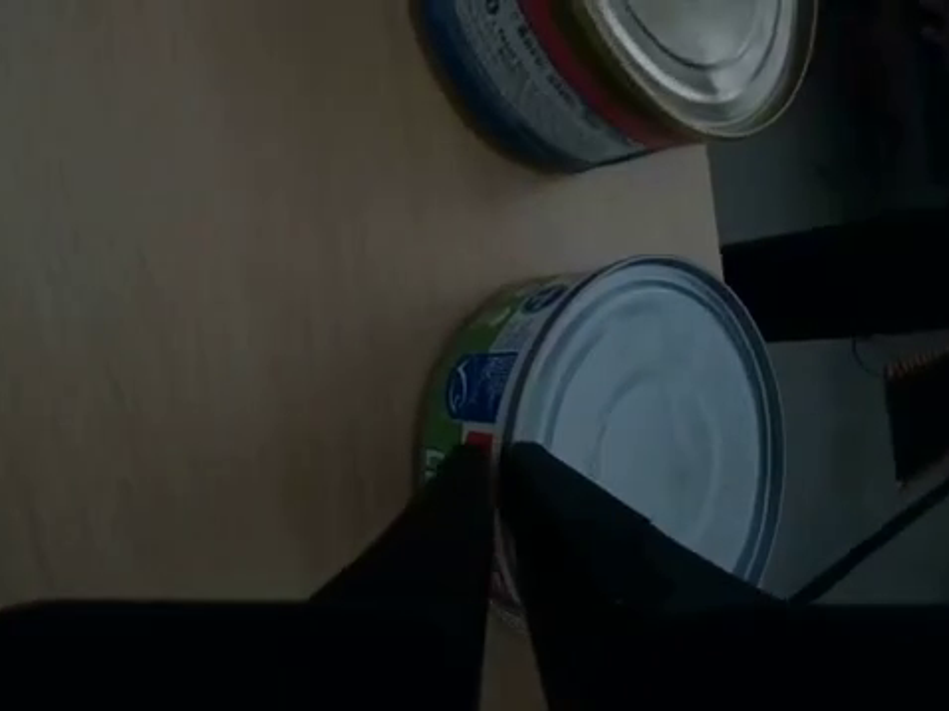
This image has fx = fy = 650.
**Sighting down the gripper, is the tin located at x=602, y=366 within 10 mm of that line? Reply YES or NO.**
NO

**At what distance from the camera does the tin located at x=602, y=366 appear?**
114 mm

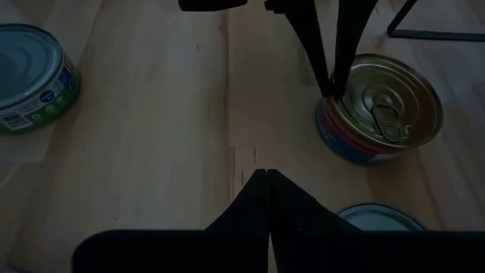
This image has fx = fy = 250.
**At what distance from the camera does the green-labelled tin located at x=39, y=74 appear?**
177 mm

